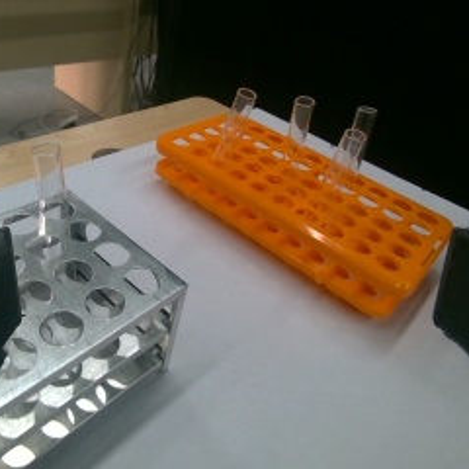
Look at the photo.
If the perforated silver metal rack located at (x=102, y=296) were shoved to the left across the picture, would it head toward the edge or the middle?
The edge
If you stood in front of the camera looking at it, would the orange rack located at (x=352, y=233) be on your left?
Yes
